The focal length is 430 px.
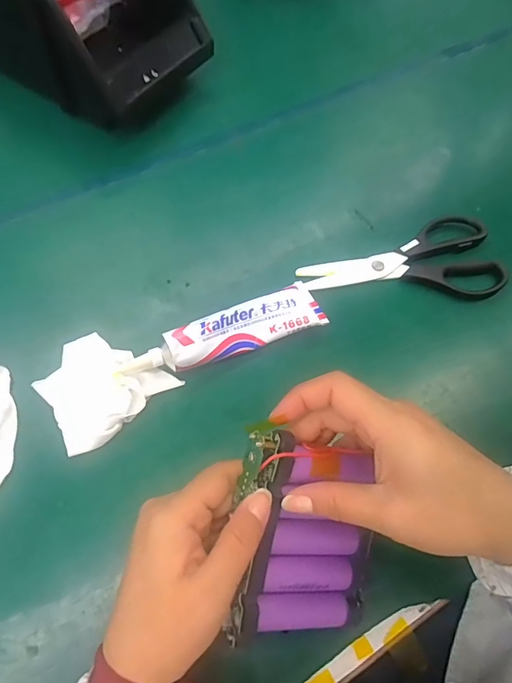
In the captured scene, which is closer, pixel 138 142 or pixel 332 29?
pixel 138 142

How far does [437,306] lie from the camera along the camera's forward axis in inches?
15.28

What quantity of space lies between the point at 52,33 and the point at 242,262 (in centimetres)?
26.2

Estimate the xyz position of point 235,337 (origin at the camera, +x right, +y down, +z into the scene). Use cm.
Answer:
(-1.6, -0.3, 34.9)

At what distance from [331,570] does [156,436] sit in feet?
0.50

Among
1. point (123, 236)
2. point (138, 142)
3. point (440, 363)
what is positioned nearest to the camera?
point (440, 363)

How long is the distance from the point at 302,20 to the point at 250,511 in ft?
2.01

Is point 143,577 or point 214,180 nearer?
point 143,577

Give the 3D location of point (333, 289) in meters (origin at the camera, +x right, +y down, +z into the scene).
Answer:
(0.068, -0.046, 0.386)

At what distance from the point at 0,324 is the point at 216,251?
0.650 ft

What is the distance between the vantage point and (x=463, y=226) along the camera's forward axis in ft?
1.41

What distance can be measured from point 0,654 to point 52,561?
56mm

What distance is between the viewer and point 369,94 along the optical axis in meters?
0.53

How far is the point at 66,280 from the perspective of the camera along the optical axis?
0.39 meters

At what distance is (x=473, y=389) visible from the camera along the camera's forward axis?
0.36 m

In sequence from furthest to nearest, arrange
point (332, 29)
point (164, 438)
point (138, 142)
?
point (332, 29) → point (138, 142) → point (164, 438)

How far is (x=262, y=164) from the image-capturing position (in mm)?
456

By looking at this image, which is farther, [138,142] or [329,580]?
[138,142]

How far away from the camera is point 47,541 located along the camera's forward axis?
285mm

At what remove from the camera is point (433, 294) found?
0.39 m

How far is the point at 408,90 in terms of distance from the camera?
53.4cm

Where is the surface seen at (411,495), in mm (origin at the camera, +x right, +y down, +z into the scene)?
(73, 73, 201)

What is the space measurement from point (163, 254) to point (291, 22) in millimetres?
389
